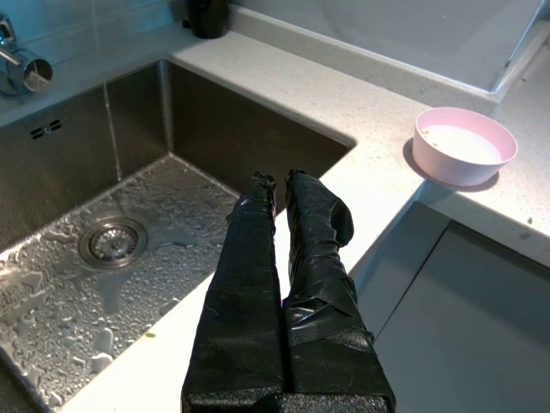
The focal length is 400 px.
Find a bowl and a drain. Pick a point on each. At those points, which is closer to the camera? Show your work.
Bowl: at (465, 145), depth ~ 51.0 cm
Drain: at (114, 239), depth ~ 67.9 cm
Comparison: 51.0 < 67.9
Closer: bowl
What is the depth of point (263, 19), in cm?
72.6
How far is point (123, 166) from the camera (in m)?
0.75
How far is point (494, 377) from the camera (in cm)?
62.2
